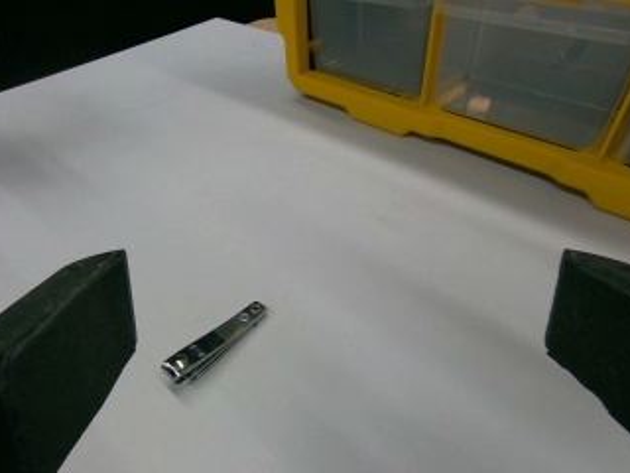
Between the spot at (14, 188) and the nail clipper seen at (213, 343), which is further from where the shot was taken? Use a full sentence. In this photo, of the nail clipper seen at (213, 343) and the spot at (14, 188), the more distant one is the spot at (14, 188).
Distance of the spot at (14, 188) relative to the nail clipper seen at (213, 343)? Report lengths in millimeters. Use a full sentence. The real-world distance between the nail clipper seen at (213, 343) and the spot at (14, 188) is approximately 236 millimeters.
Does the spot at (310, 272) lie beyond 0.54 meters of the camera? No.
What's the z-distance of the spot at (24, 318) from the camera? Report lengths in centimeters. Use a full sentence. From the lens, the spot at (24, 318) is about 6.3 centimeters away.
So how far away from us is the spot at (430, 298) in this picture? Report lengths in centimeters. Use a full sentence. The estimated depth of the spot at (430, 298) from the camera is 22.0 centimeters.
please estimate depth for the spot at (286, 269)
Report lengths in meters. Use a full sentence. Seen from the camera, the spot at (286, 269) lies at a depth of 0.242 meters.
